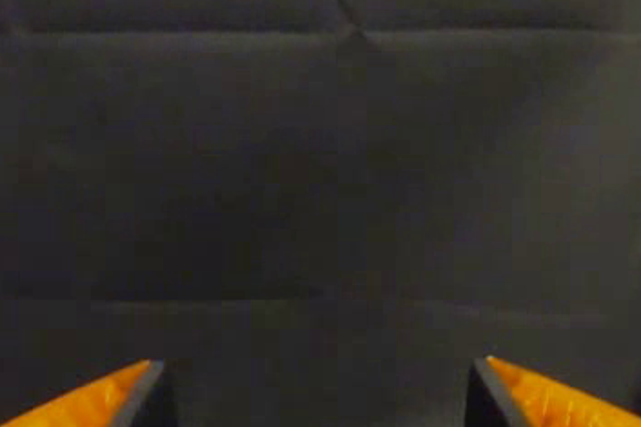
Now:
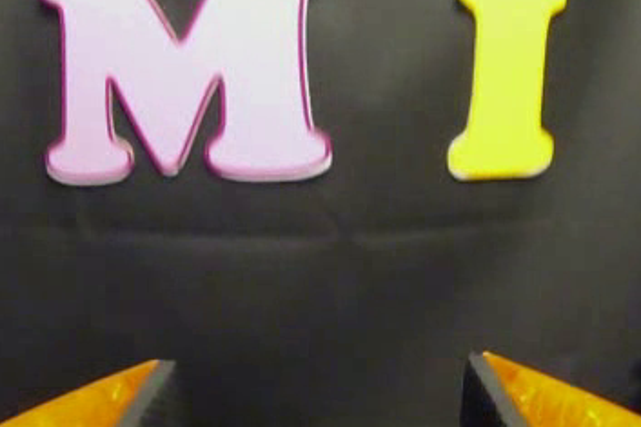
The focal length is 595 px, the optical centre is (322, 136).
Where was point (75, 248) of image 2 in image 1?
[7, 55]
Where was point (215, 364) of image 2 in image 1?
[189, 203]
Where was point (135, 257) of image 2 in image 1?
[76, 69]
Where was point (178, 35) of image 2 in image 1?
out of view
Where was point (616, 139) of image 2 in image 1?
out of view
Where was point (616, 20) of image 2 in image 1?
out of view
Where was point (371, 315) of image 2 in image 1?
[393, 150]
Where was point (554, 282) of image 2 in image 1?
out of view
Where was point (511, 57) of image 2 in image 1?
out of view
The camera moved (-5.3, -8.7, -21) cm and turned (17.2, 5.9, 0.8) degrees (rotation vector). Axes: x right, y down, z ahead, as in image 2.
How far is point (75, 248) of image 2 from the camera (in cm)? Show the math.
Same point in image 1: (7, 55)
Lens distortion: too large to triangulate
Depth by eye ~ 70.5 cm
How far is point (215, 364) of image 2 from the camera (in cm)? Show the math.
Same point in image 1: (189, 203)
Lens distortion: too large to triangulate
Depth by eye ~ 73.5 cm
